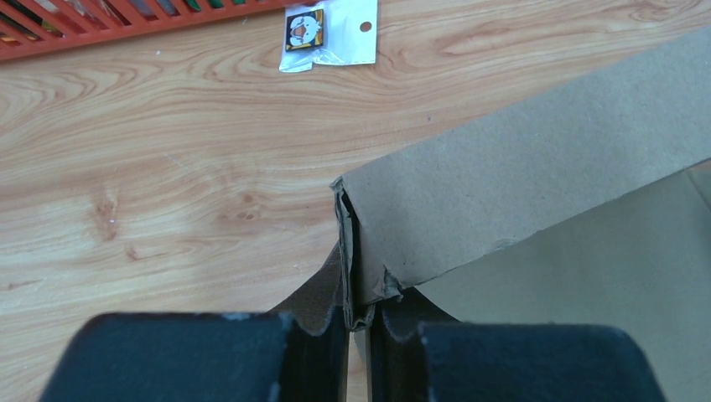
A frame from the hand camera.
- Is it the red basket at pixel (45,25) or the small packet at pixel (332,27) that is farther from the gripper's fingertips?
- the red basket
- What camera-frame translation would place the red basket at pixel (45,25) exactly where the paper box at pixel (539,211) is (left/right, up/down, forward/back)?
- right by 24.4 centimeters, then down by 11.4 centimeters, then back by 13.3 centimeters
